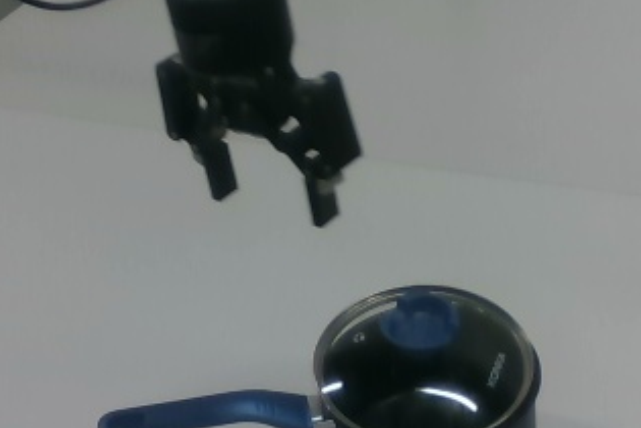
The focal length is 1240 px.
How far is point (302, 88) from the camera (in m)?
0.752
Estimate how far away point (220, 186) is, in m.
0.856
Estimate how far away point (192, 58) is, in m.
0.753
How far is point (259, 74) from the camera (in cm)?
76.1
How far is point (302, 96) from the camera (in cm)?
74.2
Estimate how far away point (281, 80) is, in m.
0.761
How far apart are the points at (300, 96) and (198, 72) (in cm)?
6.5
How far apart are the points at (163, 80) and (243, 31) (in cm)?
10.8
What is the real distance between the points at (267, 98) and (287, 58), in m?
0.028
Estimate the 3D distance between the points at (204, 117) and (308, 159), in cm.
8.2
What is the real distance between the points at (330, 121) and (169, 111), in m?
0.138
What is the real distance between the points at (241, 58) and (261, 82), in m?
0.027
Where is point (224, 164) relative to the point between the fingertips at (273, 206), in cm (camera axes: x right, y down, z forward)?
-3.4, -3.0, 1.9
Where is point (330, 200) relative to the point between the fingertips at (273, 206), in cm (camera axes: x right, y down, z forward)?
3.7, -0.4, -4.7
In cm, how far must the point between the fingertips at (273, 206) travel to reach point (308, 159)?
7.4
